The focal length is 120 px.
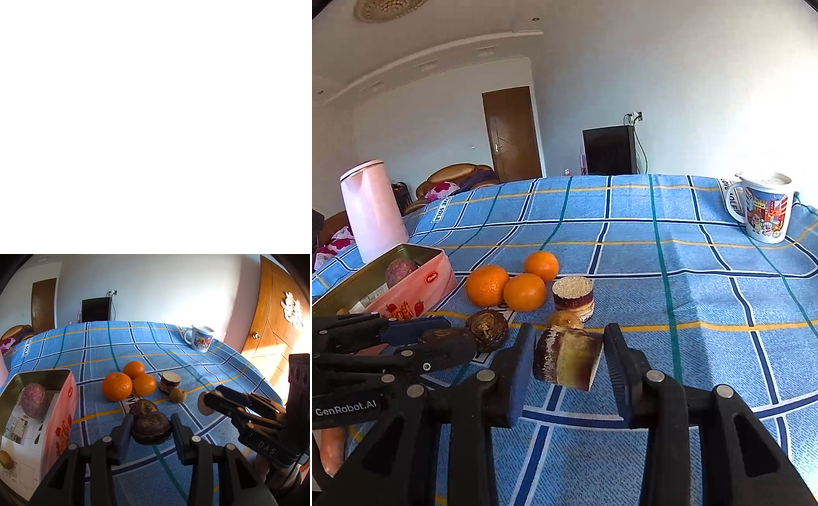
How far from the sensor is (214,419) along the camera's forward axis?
173mm

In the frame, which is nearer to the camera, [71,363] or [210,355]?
[71,363]

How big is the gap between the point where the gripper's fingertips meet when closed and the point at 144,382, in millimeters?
66

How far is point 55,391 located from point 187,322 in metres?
1.215

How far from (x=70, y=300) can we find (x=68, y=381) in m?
3.199

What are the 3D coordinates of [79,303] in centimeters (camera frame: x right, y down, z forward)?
(-148.1, -170.5, 165.4)

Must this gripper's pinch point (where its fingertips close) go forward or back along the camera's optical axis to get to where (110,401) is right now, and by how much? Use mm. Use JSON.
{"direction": "forward", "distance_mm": 40}

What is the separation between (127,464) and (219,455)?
0.092 m

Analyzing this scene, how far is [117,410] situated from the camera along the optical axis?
0.528ft

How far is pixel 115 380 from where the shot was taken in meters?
0.161

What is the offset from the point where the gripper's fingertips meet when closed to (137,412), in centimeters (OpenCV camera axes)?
(-1.7, -0.3, 1.2)

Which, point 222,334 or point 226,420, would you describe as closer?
point 226,420

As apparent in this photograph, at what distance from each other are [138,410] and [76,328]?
1.171 feet

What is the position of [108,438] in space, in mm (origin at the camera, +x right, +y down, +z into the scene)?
(-31, 37, 76)

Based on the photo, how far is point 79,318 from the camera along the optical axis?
1.673 m

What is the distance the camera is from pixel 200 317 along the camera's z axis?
3.063 feet

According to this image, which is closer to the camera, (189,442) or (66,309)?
(189,442)

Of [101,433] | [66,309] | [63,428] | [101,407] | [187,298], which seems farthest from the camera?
[66,309]

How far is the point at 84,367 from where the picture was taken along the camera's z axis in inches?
8.93

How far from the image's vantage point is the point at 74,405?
0.465 ft

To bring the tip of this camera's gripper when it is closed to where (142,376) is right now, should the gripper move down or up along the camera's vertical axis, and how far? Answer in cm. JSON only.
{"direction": "up", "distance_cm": 5.1}

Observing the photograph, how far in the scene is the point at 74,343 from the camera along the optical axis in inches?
11.09

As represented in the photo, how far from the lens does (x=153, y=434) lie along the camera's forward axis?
9.7 cm

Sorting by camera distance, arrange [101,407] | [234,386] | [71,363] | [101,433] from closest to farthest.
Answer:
1. [101,433]
2. [101,407]
3. [71,363]
4. [234,386]

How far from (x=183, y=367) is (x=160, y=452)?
0.215m

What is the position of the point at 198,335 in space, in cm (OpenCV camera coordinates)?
(17.7, -19.0, 38.9)

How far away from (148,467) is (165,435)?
1.88 inches
